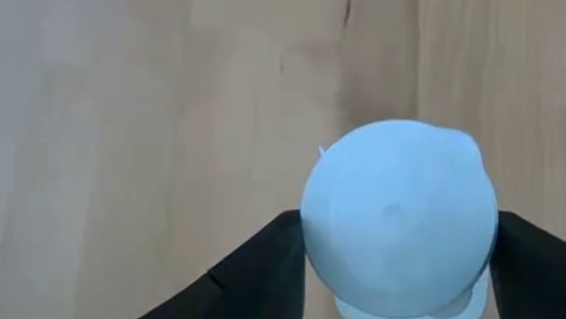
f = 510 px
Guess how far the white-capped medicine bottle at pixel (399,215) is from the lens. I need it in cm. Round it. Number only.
10
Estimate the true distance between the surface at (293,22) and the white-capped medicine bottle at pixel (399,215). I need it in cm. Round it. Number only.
23
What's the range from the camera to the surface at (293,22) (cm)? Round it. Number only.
31
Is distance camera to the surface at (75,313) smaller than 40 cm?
Yes
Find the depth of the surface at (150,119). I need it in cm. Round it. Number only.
31
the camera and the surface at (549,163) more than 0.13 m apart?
Yes
